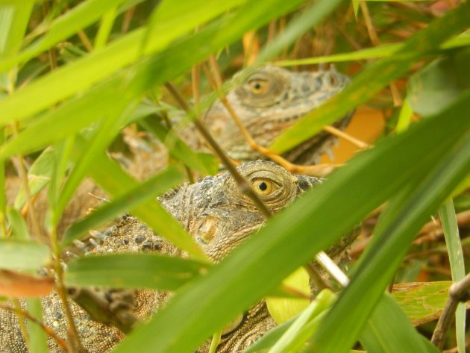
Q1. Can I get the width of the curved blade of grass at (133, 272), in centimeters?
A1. Roughly 1.3cm.

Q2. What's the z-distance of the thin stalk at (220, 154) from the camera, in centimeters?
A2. The thin stalk at (220, 154) sits about 45.5cm away.

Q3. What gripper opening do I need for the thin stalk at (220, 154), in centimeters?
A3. 0.3cm, roughly.

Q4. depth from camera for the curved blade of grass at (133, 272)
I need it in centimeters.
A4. Roughly 43.6cm from the viewpoint.

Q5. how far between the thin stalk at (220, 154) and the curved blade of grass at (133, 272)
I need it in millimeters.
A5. About 63mm, straight-line.

